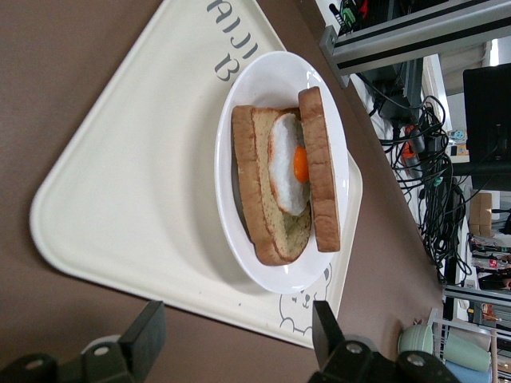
<question>How much space is there between your fingertips and the egg-bearing slice located at (281, 224)? No need to be exact.</question>
<answer>119 mm</answer>
